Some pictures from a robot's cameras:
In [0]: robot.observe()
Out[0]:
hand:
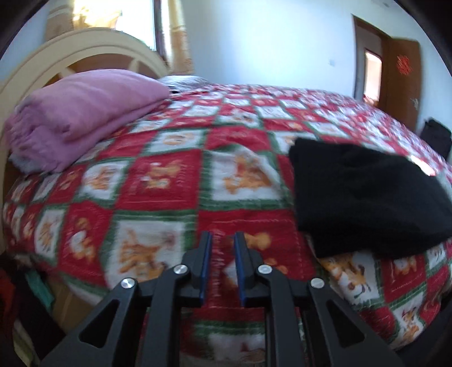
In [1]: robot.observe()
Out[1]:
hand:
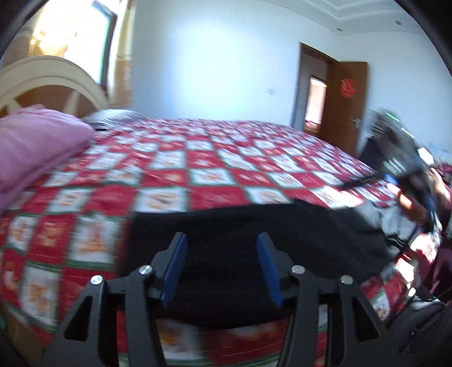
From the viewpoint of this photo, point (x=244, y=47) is 70.9 inches away.
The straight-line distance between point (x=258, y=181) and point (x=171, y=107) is 87.0 inches.
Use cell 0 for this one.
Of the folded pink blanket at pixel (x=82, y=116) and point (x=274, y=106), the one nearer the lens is the folded pink blanket at pixel (x=82, y=116).
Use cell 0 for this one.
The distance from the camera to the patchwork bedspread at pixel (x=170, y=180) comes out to 7.1 inches.
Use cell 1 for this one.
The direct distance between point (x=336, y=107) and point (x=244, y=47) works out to 72.8 inches.
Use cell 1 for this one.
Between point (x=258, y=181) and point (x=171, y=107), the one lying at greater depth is point (x=171, y=107).
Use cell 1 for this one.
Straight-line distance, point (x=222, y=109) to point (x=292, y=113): 45.6 inches.
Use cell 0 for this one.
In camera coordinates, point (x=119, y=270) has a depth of 4.7 inches.
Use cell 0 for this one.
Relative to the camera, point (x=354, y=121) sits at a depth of 17.3 inches.
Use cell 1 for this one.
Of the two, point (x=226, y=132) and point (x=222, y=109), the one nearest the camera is point (x=226, y=132).
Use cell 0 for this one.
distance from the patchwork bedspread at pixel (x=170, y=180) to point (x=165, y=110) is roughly 16.2 inches
